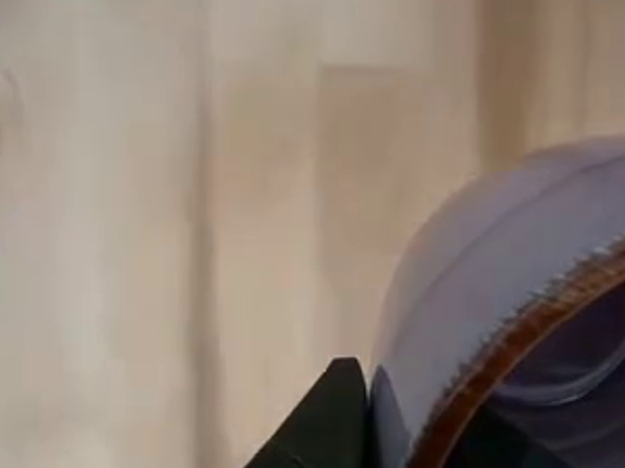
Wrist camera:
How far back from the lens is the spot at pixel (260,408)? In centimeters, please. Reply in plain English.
From where the picture was taken, the spot at pixel (260,408) is about 30.9 centimeters away.
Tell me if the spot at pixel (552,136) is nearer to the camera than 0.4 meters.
yes
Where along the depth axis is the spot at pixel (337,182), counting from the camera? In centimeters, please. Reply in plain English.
Measured from the camera, the spot at pixel (337,182) is 29.7 centimeters away.
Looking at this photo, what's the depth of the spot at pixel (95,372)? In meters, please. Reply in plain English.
The camera sees the spot at pixel (95,372) at a depth of 0.298 meters.
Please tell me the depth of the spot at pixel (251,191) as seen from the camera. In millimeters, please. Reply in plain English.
The z-distance from the camera to the spot at pixel (251,191) is 294 millimeters.
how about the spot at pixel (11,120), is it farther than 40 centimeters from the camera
no
